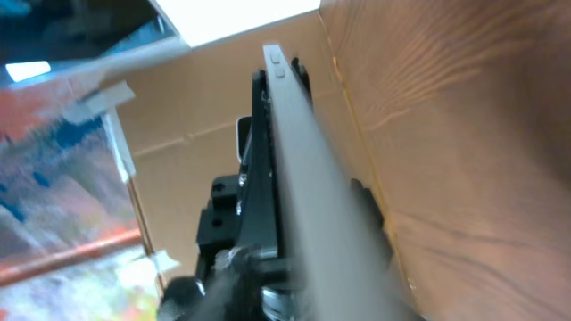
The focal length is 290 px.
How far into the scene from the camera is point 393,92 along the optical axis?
1.567 feet

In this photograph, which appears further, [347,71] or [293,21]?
[293,21]

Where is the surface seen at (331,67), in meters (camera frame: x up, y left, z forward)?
(0.234, -0.124, 0.736)

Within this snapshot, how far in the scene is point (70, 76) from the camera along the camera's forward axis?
0.737 m

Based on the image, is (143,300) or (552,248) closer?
(552,248)

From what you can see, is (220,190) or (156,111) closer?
(220,190)

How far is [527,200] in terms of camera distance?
272 mm

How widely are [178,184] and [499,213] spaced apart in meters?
0.640

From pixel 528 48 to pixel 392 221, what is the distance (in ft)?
1.760

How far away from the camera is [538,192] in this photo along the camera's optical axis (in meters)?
0.257

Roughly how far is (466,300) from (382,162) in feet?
0.957

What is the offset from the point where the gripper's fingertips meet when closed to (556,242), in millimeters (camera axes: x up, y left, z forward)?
(-39, -244, 161)

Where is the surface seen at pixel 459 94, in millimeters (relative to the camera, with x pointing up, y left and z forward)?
(72, -197, 321)

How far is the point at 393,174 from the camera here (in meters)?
0.597

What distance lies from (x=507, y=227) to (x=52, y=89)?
0.972 m

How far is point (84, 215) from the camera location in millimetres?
721

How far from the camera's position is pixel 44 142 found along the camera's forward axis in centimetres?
73.0

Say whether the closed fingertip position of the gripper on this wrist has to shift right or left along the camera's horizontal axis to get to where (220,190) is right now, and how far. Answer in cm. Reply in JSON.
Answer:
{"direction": "left", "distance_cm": 3.8}

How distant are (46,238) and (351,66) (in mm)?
852

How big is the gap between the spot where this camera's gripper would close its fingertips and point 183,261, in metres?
0.699

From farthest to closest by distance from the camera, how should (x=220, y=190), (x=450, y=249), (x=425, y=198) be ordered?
(x=425, y=198) > (x=450, y=249) > (x=220, y=190)

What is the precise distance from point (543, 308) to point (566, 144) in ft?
0.619

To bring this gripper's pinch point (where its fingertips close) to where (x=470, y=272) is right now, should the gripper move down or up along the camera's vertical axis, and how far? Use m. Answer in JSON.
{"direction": "down", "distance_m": 0.128}

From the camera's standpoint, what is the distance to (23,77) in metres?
0.739

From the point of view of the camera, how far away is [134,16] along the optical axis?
2.379 feet

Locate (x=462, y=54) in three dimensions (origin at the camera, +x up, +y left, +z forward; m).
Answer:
(0.108, -0.185, 0.296)

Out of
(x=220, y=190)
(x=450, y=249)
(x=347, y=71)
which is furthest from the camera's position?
(x=347, y=71)
